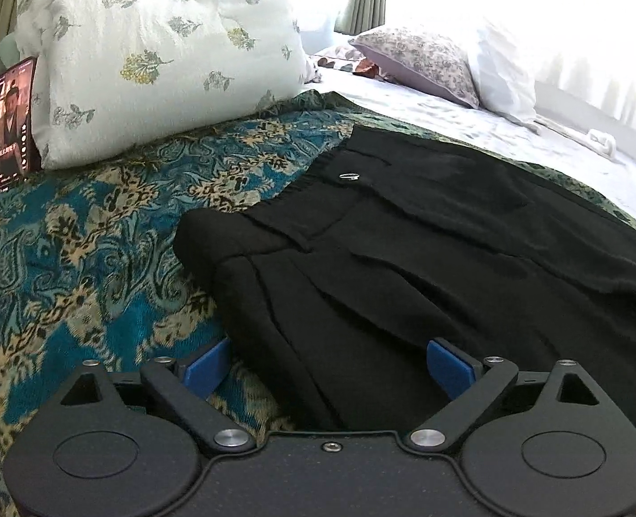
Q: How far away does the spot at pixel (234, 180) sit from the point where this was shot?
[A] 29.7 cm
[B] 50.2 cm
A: [A]
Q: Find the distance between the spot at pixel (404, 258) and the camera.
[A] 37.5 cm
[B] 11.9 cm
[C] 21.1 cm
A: [C]
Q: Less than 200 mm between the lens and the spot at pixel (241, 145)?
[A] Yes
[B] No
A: [B]
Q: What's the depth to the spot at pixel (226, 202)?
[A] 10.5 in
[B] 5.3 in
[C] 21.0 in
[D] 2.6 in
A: [A]
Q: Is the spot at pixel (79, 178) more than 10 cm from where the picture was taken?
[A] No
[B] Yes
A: [B]
